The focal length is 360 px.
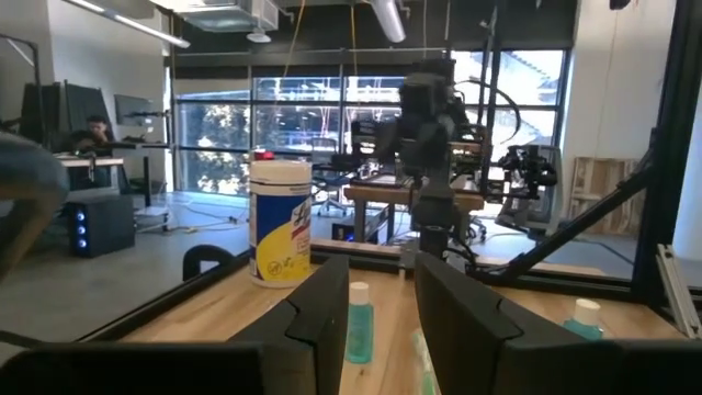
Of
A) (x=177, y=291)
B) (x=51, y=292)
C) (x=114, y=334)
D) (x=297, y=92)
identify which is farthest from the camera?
(x=297, y=92)

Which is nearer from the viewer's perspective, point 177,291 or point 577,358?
point 577,358

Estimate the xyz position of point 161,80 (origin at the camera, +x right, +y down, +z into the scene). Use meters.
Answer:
(-2.738, -1.719, 5.037)

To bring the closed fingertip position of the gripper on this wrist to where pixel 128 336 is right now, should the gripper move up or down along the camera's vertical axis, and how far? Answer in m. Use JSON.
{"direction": "down", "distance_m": 0.149}

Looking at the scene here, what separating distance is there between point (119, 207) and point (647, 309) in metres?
3.895

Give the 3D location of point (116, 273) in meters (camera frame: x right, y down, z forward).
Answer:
(-1.919, 0.591, 2.855)

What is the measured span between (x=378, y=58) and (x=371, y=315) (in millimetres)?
4565

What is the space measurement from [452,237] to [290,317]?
65.6 cm

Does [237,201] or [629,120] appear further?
[237,201]

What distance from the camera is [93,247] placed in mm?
3162

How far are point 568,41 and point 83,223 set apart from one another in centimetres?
543.3

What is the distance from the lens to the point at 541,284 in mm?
635

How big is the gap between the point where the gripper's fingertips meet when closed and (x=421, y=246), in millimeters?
604

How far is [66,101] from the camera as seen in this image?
3.494 m

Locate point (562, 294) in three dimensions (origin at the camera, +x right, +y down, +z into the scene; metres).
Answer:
(0.370, 0.166, 0.625)

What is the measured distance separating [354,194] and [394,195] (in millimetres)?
235

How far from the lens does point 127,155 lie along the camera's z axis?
3950mm

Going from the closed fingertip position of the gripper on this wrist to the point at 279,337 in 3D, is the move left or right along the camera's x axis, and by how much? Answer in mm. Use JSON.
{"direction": "left", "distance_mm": 22}

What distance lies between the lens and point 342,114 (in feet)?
15.589

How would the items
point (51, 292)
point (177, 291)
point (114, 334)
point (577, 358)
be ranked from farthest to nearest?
point (51, 292) → point (177, 291) → point (114, 334) → point (577, 358)

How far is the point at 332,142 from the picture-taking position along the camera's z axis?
15.849 feet

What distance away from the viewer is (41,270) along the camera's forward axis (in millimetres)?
2839

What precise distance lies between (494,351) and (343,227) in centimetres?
269.3

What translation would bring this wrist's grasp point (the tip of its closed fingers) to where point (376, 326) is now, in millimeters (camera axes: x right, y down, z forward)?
(23, 156, 386)

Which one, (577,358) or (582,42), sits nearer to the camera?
(577,358)

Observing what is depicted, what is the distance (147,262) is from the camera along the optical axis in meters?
3.134

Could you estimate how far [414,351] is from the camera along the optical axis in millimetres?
437
